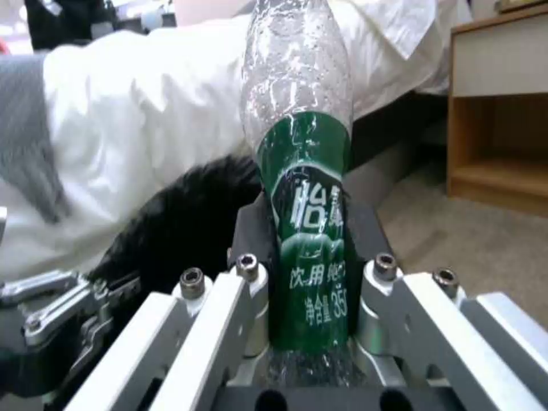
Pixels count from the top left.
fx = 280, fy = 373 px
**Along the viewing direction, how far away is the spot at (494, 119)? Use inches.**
Around 41.5 in.

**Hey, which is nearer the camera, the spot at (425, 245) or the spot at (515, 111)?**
The spot at (425, 245).

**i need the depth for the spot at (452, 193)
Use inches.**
Around 39.7 in.

